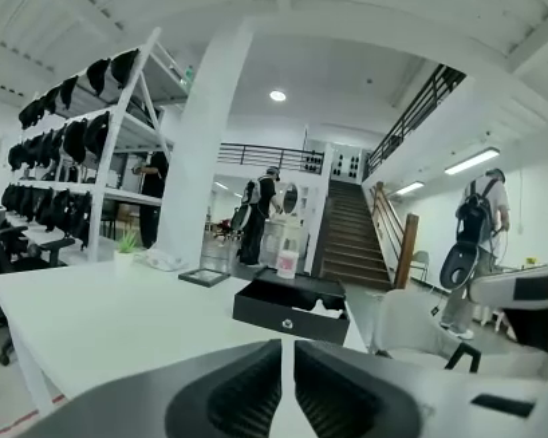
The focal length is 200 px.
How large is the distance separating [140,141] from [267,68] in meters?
5.684

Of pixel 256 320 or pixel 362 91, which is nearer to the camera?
pixel 256 320

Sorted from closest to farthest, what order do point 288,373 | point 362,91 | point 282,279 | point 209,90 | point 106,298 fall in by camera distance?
point 288,373 < point 106,298 < point 282,279 < point 209,90 < point 362,91

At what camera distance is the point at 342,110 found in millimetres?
6044

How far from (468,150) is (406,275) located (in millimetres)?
2450

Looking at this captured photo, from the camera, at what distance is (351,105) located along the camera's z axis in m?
5.949

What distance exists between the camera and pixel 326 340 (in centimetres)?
34.8

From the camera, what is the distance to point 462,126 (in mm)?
2091

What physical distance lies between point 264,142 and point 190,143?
19.062ft

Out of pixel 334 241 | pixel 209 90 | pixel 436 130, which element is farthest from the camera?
pixel 334 241

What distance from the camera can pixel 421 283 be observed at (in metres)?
3.802

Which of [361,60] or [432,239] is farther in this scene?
[361,60]

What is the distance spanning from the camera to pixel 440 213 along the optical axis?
12.339 ft

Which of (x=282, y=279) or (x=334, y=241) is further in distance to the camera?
(x=334, y=241)

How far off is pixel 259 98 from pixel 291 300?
24.142ft

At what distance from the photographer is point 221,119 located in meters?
1.430

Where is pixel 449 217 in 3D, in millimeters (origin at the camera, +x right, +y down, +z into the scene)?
(3722, -118, 3465)

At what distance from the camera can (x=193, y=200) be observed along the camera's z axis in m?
1.317

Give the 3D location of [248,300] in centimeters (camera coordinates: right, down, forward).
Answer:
(-5.3, 16.5, 38.9)

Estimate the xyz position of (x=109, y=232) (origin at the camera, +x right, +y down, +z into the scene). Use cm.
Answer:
(-283.1, 16.5, 297.7)

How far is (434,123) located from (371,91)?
13.667 ft

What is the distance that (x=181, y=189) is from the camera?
1.272 m

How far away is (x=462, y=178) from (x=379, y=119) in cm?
354.5
